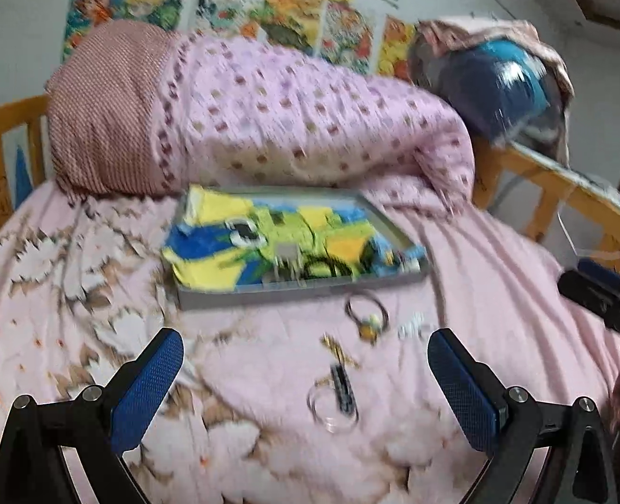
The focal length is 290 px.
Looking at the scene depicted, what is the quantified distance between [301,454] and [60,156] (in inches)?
22.28

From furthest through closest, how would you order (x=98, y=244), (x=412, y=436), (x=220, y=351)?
(x=98, y=244) → (x=220, y=351) → (x=412, y=436)

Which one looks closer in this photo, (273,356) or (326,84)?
(273,356)

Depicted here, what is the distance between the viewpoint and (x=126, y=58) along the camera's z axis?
37.9 cm

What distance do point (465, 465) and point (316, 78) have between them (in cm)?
64.0

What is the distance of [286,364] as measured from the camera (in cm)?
25.9

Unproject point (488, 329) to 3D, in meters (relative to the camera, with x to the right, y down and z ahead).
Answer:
(0.241, 0.105, 0.331)

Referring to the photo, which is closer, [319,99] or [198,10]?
[319,99]

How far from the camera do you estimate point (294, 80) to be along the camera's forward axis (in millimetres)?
481

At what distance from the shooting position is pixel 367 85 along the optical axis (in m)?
0.54

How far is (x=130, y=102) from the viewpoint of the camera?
37.5 centimetres

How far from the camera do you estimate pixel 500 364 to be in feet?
0.92

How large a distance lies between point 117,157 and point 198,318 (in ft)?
1.07

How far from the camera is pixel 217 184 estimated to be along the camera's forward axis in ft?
1.58

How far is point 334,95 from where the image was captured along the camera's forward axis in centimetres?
49.6

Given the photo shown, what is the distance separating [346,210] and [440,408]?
15.99 inches

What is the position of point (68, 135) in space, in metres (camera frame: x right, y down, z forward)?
(-0.418, -0.201, 0.344)

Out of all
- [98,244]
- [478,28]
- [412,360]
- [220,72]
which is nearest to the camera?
[412,360]

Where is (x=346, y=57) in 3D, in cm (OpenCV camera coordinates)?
(17.1, -87.1, 109.3)

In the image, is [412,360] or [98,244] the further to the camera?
[98,244]

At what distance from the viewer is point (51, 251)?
0.958 feet

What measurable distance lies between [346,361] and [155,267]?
24.1cm

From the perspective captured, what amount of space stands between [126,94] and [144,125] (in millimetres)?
80
